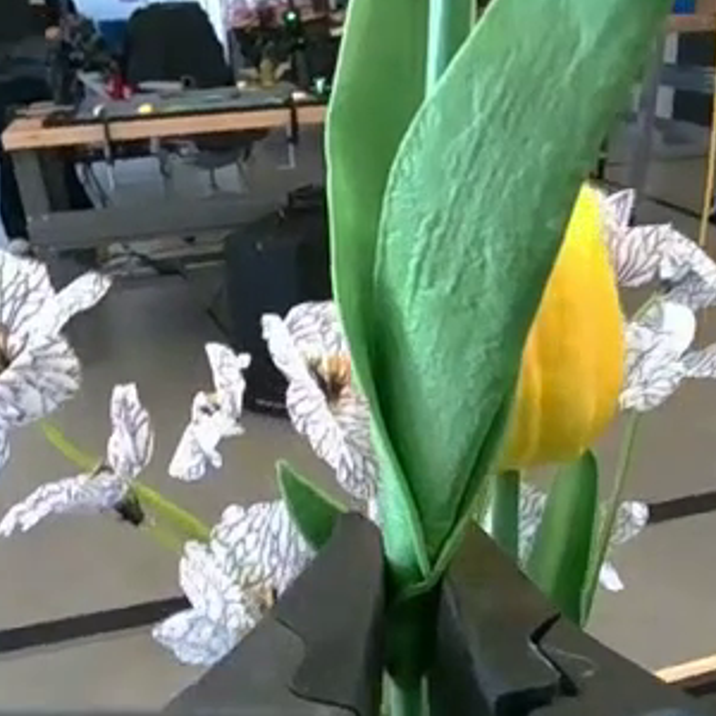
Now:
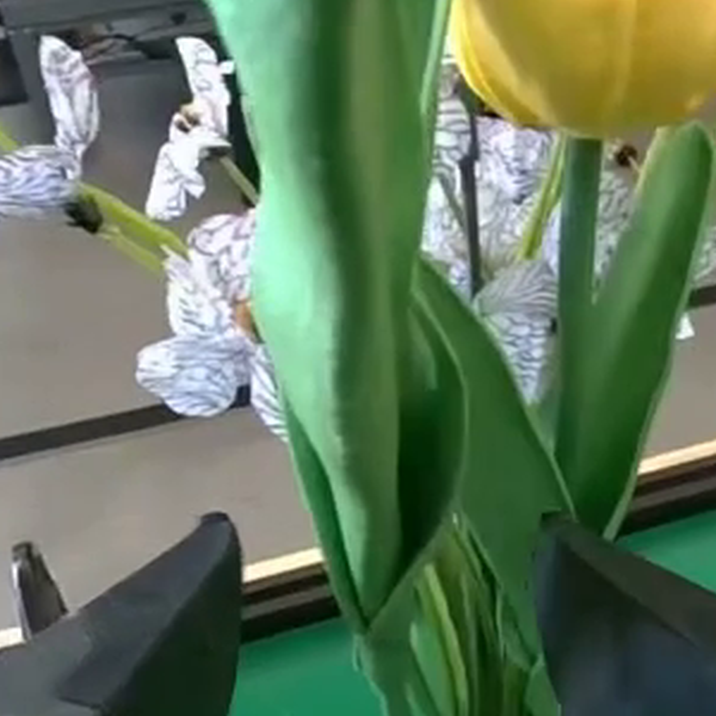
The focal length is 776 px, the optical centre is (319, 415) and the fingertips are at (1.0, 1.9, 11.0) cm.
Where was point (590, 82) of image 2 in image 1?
[514, 446]
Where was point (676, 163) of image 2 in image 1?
[572, 477]
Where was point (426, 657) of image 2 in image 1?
out of view
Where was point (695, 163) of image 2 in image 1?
[586, 477]
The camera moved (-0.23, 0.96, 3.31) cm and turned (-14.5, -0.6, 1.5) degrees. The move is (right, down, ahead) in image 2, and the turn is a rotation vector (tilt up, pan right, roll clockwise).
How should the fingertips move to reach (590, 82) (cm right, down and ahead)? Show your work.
Match in image 1: (514, 446)
Lens distortion: small
Without the rotation = (514, 446) rotated by (14.5, 0.6, -1.5) degrees = (525, 241)
Parallax in y = 241 - 82 = 159 px
Pixels from centre = 241 - 415 = -174 px
Depth = (focal length · move down - pixels from centre · move ahead) / parallax = (776 · 0.96 - (-174) · 3.31) / 159 = (744.96 - (-575.94)) / 159 = 1320.9 / 159 = 8.3 cm
Right of the camera = (x - centre x) · depth / focal length = (590 - 319) · 8.3 / 776 = 2.9 cm
Down from the camera = (y - centre y) · depth / focal length = (82 - 415) · 8.3 / 776 = -3.6 cm
From the fingertips = (right, down, depth) - fingertips = (2.9, -3.6, 8.3) - (1.0, 1.9, 11.0) = (1.9, -5.5, -2.7) cm
Is that point where the fingertips would close? no
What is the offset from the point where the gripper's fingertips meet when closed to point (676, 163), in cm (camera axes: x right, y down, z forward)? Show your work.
Match in image 1: (572, 477)
Lens distortion: small
Without the rotation = (572, 477) rotated by (14.5, 0.6, -1.5) degrees = (583, 272)
Parallax in y = 272 - 163 = 109 px
Pixels from centre = 272 - 415 = -143 px
Depth = (focal length · move down - pixels from centre · move ahead) / parallax = (776 · 0.96 - (-143) · 3.31) / 109 = (744.96 - (-473.33)) / 109 = 1218.29 / 109 = 11.2 cm
Right of the camera = (x - centre x) · depth / focal length = (676 - 319) · 11.2 / 776 = 5.2 cm
Down from the camera = (y - centre y) · depth / focal length = (163 - 415) · 11.2 / 776 = -3.6 cm
From the fingertips = (right, down, depth) - fingertips = (5.2, -3.6, 11.2) - (1.0, 1.9, 11.0) = (4.2, -5.5, 0.2) cm
Is that point where the fingertips would close? no
